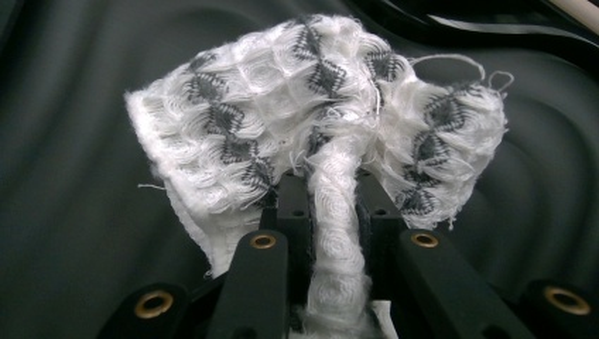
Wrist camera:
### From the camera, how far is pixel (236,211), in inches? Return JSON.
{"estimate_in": 4.2}

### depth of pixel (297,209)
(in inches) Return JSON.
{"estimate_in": 3.2}

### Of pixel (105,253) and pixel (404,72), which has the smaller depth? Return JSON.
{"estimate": "pixel (404,72)"}

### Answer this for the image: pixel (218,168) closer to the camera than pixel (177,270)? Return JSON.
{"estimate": true}

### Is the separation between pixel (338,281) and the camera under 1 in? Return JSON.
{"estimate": false}

